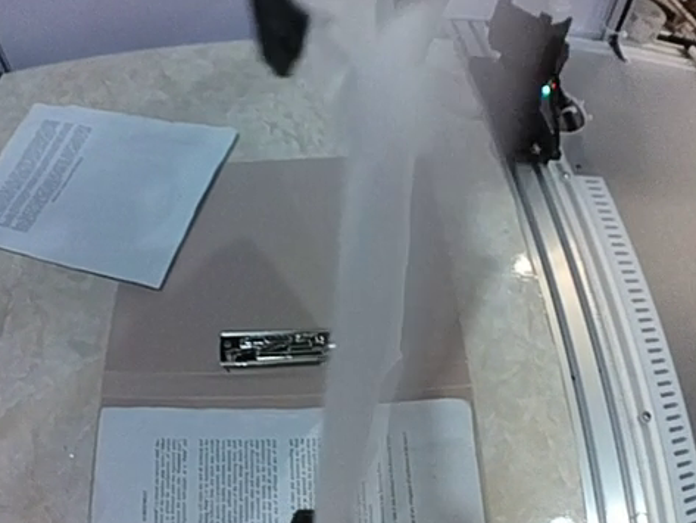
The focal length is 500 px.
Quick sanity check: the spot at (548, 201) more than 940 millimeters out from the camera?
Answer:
Nope
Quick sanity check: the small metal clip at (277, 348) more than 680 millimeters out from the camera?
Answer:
Nope
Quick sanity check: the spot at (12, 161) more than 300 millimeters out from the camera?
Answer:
Yep
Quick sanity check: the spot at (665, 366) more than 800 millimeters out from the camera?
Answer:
Nope
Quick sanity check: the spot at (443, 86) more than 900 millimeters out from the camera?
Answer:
Nope
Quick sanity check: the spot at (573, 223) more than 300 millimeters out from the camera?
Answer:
Yep
